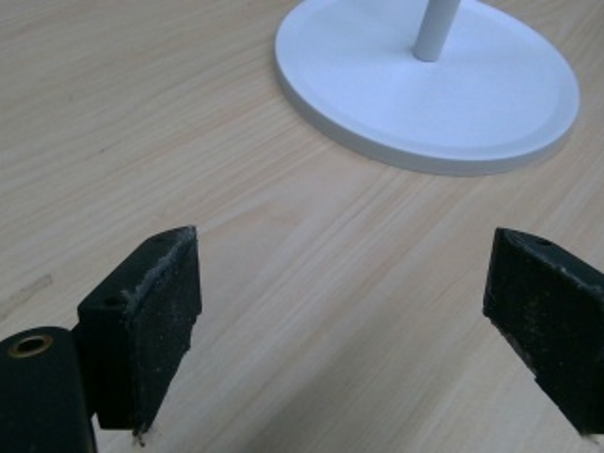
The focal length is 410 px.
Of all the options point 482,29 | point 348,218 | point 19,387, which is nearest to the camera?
point 19,387

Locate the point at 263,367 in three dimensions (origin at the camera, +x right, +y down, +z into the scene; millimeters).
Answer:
(-15, 56, 162)

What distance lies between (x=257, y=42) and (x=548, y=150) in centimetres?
20.8

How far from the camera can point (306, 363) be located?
0.537ft

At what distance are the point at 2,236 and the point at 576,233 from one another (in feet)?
0.929

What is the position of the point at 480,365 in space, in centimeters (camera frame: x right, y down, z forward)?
(7.4, 5.8, 16.9)

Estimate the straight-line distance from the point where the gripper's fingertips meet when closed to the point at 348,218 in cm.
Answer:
9.7

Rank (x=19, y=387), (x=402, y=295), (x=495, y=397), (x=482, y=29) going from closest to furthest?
(x=19, y=387) → (x=495, y=397) → (x=402, y=295) → (x=482, y=29)

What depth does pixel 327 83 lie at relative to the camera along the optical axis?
260 mm

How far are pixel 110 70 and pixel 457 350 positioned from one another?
261 mm

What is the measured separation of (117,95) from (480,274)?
23.1cm

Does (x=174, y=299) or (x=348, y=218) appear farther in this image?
(x=348, y=218)

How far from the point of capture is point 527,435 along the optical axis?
0.504 ft

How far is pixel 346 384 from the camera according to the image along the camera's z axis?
160 millimetres

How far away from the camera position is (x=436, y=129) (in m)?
0.243

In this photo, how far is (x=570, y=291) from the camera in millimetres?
73

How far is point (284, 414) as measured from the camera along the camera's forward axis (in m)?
0.152

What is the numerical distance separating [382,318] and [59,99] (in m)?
0.224

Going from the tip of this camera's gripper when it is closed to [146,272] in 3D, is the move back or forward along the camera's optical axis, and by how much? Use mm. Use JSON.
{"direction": "back", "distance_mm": 38}

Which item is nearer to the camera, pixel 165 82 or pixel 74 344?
pixel 74 344

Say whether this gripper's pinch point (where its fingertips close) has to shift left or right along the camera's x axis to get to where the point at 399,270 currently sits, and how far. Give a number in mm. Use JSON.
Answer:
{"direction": "right", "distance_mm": 35}

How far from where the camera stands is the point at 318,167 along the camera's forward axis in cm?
22.8

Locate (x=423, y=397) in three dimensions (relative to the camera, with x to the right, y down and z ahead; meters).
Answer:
(0.048, 0.067, 0.159)

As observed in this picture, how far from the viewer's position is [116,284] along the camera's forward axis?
7.2 cm

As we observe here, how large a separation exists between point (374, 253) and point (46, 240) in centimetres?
15.2

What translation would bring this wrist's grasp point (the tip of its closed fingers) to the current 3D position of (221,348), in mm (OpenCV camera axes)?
(-43, 41, 51)

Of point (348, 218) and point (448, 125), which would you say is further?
point (448, 125)
